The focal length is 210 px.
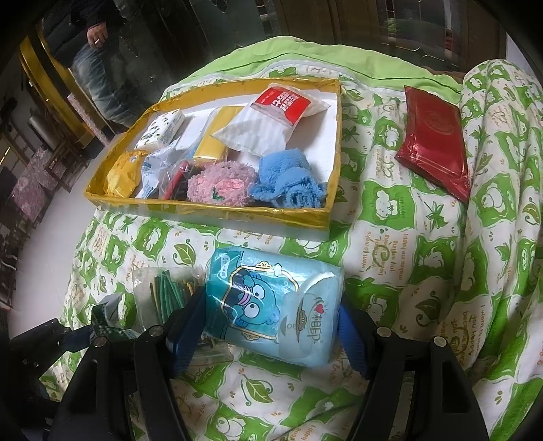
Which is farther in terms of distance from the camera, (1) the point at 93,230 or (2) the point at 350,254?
(1) the point at 93,230

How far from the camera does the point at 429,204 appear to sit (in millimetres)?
130

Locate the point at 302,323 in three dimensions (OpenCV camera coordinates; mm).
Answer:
(17, 44, 93)

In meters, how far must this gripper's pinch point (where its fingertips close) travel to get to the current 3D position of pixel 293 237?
0.041

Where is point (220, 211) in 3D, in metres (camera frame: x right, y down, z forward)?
(-0.030, -0.014, 0.127)

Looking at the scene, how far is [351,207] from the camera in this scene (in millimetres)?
148

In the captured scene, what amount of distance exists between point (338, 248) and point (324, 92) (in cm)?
18.9

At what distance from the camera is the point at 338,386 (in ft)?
0.311

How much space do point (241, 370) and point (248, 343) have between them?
0.039 m

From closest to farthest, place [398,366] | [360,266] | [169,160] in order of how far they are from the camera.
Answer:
[398,366]
[360,266]
[169,160]

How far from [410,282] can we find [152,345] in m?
0.150

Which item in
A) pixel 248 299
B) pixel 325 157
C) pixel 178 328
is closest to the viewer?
pixel 178 328

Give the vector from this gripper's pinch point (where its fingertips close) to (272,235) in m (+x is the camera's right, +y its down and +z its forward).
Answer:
(0.002, -0.035, 0.023)

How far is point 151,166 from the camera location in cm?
18.8

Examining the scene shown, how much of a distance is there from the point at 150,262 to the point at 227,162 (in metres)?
0.112

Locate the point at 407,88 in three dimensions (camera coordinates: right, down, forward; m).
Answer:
(0.182, -0.190, 0.175)

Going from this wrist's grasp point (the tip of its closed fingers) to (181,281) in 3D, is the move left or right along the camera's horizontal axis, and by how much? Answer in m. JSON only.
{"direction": "left", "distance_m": 0.062}

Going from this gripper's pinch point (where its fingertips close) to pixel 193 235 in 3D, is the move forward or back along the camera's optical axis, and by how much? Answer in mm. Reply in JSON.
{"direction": "forward", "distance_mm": 35}

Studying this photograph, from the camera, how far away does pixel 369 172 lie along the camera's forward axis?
0.155 m

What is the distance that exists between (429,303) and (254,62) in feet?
1.207

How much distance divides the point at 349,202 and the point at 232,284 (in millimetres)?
105

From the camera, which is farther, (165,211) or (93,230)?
(93,230)

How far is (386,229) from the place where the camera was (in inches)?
5.23

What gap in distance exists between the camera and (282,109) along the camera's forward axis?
0.158 meters

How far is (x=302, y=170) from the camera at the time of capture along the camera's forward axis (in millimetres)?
114

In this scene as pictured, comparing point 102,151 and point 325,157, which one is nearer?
point 325,157

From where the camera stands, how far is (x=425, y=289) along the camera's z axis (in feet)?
0.338
